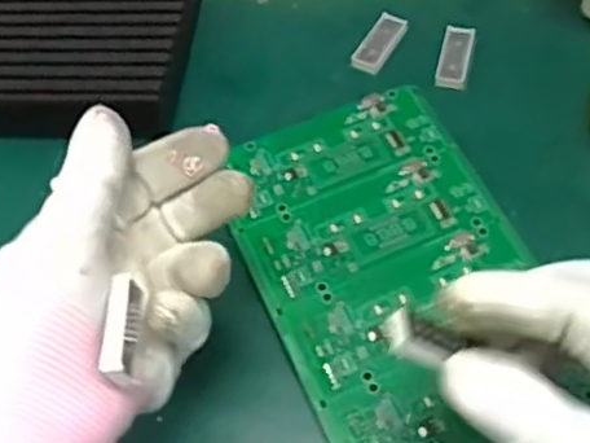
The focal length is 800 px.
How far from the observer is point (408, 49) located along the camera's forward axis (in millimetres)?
426

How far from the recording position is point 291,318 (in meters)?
0.35

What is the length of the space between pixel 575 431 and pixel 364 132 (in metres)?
0.20

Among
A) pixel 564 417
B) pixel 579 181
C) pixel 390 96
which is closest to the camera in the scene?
pixel 564 417

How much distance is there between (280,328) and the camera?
349 millimetres

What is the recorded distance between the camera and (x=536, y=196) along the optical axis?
14.74 inches

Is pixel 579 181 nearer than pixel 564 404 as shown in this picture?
No

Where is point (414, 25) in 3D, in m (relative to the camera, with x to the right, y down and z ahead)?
(0.065, -0.107, 0.432)

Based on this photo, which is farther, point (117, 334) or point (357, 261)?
point (357, 261)

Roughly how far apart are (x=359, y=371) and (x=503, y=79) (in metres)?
0.17

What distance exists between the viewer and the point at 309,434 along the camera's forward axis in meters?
0.33

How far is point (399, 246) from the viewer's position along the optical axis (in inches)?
14.38

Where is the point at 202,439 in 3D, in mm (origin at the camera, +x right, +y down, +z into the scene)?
(-39, 91, 336)

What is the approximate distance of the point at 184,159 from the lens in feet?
1.01

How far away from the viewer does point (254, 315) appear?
1.159ft

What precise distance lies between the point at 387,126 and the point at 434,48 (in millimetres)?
56

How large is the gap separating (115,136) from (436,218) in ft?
0.52

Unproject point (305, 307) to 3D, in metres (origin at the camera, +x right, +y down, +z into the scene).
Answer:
(0.005, 0.038, 0.353)

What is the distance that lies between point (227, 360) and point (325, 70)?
166 millimetres

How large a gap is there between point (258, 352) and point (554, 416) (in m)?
0.14

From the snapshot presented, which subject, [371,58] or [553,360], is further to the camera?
[371,58]

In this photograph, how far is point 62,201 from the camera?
280mm

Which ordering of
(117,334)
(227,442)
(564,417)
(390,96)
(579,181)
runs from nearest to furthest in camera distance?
(564,417), (117,334), (227,442), (579,181), (390,96)
